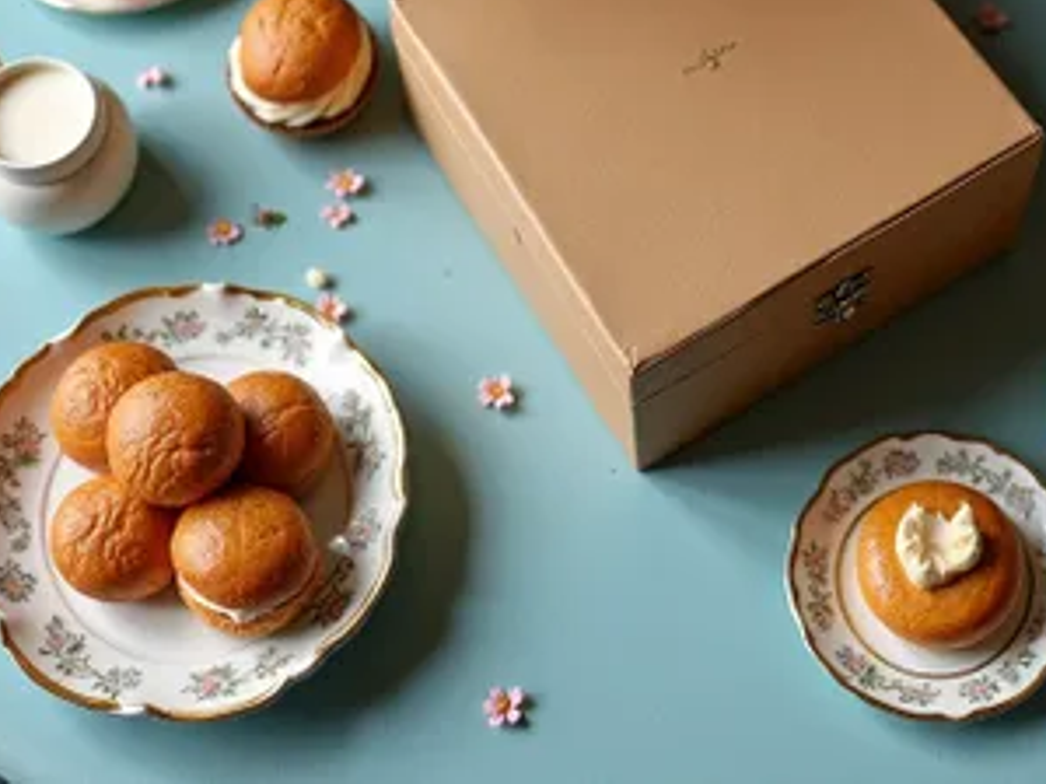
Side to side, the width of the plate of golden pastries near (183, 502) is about 0.22 metres.
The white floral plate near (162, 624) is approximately 0.22 metres in width.
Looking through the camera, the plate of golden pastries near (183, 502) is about 1.47 metres away.
